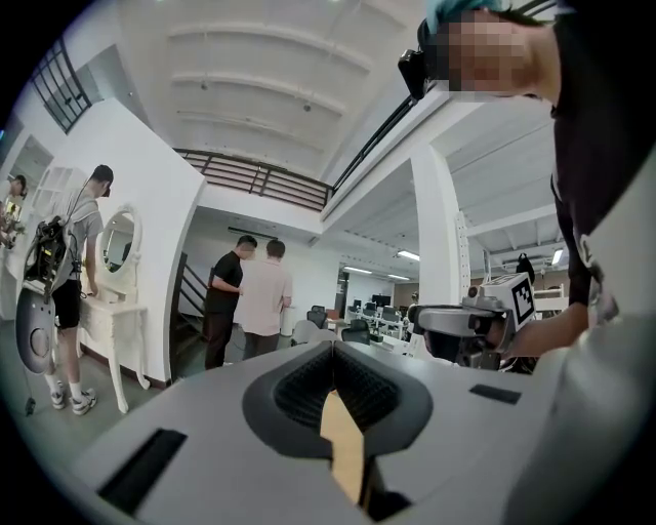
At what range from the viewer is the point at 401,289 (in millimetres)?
5160

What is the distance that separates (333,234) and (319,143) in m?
3.06

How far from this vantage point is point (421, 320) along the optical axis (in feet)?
0.61

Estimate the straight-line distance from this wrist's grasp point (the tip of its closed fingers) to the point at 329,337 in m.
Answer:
1.40

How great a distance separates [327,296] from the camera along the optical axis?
4.03 m

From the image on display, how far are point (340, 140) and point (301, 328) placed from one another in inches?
157.17

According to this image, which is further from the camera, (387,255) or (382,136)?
(387,255)

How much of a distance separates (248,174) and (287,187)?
82.3cm

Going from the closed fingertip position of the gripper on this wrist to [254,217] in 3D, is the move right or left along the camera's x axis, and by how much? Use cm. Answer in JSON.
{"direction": "left", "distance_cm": 135.2}

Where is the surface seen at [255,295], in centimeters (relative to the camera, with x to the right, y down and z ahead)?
(-65.8, 28.4, 128.2)

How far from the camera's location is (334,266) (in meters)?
4.21

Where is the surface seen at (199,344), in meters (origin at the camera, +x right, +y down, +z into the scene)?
(-2.039, 1.254, 1.833)

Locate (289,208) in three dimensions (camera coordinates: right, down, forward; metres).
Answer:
(-0.770, -1.055, 2.808)

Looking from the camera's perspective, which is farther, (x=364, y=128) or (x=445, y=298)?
(x=364, y=128)

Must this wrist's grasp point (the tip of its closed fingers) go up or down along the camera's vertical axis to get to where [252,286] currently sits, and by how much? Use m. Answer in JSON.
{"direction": "down", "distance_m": 0.149}

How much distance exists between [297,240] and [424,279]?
130.30 inches

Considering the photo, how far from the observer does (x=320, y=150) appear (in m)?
4.13

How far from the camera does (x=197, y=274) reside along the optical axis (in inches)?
106.81

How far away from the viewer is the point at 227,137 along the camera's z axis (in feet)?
11.58

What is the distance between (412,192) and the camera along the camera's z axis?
1.74m

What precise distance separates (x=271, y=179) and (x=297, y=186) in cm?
55.6

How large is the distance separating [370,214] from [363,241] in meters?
1.24

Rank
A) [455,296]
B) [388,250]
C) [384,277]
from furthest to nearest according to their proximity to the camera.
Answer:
[384,277] > [388,250] > [455,296]

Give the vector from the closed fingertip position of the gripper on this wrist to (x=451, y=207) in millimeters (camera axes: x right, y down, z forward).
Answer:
(794, -426, 727)

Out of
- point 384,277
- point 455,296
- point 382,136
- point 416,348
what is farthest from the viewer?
point 384,277

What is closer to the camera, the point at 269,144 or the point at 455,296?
the point at 455,296

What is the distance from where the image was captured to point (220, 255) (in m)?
2.98
